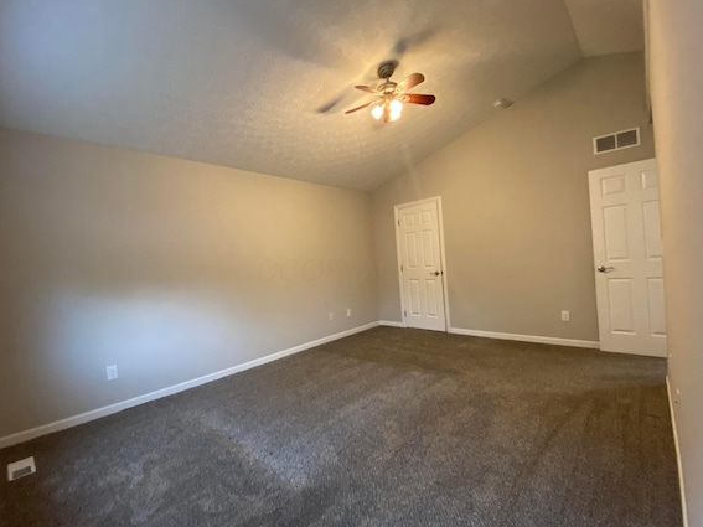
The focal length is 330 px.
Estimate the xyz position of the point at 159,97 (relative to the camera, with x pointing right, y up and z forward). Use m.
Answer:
(-1.54, 1.32, 2.59)

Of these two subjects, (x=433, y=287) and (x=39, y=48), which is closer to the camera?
(x=39, y=48)

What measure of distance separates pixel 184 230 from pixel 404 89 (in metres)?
2.54

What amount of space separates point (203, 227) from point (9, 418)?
222cm

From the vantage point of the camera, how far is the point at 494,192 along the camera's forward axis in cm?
454

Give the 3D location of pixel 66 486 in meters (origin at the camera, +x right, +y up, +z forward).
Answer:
(-1.72, -1.34, 1.88)

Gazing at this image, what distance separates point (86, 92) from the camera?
7.74 feet

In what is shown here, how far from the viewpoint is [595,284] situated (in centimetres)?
384

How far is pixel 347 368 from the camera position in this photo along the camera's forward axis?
368 cm

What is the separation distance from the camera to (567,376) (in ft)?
10.3

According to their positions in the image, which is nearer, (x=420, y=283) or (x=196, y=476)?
(x=196, y=476)

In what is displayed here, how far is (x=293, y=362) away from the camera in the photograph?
13.2 feet

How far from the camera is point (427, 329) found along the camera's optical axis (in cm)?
530

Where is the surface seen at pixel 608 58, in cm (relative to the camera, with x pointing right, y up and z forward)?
(274, 219, 373)

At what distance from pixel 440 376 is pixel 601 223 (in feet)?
8.03

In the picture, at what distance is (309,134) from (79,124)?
81.4 inches

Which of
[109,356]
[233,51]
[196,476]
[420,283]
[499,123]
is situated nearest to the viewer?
[196,476]

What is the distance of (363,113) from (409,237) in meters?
2.32

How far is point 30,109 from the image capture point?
2.37 metres

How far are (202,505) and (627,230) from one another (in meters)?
4.44

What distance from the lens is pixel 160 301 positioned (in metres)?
3.22

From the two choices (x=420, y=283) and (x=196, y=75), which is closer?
(x=196, y=75)

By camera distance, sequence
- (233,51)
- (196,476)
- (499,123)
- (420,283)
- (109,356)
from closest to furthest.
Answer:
(196,476)
(233,51)
(109,356)
(499,123)
(420,283)
